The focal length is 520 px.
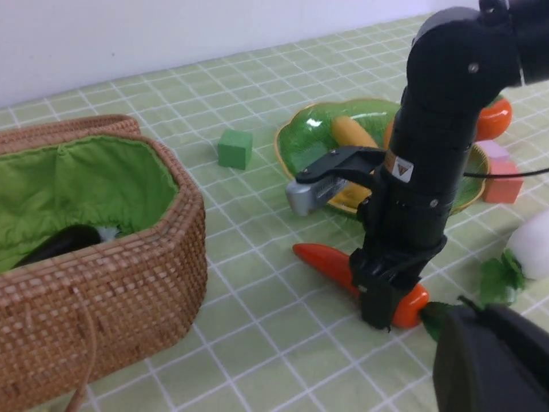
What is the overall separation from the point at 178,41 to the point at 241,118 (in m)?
0.183

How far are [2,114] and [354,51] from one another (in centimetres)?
62.8

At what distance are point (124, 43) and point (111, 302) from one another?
1.764ft

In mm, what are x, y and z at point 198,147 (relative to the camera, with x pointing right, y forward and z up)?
(-103, 696, 79)

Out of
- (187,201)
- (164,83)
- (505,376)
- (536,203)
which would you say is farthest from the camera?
(164,83)

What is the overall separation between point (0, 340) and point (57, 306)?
38mm

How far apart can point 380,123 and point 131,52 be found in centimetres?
39.7

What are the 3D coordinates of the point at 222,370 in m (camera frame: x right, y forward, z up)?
(-0.043, 0.428, -0.137)

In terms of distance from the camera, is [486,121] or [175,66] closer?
[486,121]

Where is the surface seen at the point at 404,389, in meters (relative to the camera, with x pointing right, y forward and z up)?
(0.108, 0.427, -0.152)

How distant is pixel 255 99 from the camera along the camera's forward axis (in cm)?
81.8

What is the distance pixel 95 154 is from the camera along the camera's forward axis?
0.456 m

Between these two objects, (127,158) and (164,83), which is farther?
(164,83)

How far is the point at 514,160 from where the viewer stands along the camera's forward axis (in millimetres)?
734

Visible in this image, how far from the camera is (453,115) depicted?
34.4 centimetres

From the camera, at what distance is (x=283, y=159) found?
0.650 metres

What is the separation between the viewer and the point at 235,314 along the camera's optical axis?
477mm

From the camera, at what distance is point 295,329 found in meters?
0.467

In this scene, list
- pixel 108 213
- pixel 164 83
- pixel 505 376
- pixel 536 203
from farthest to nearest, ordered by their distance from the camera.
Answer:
pixel 164 83, pixel 536 203, pixel 108 213, pixel 505 376

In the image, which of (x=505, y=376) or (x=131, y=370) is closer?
(x=505, y=376)

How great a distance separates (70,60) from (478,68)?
612mm

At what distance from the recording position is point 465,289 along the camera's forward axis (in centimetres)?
52.5

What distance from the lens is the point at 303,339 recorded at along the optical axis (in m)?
0.459
